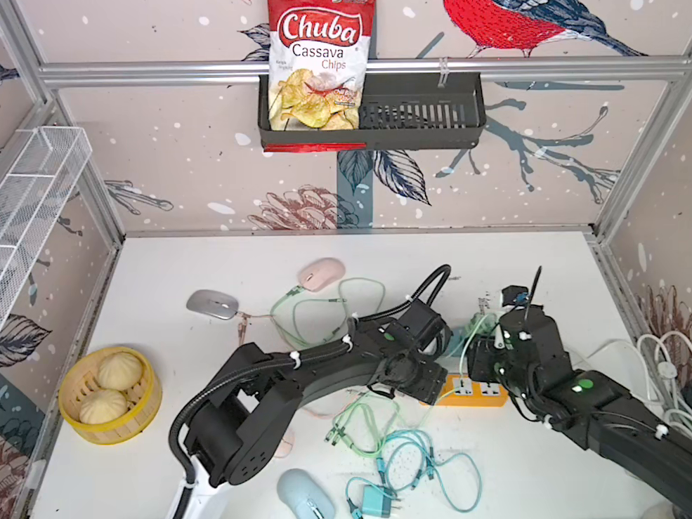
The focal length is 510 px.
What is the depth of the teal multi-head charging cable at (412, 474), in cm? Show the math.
Opposite edges: (345, 482), (478, 465)
True size ≈ 22.8 cm
Apparent size = √((478 - 345)² + (482 - 465)²) = 134 px
Depth = focal length × true size / apparent size = 510 × 22.8 / 134 = 86.8 cm
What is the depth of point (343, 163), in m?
1.150
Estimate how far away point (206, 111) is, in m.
1.054
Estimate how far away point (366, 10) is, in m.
0.848
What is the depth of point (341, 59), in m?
0.866
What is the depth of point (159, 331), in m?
1.061
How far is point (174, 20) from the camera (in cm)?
89.9
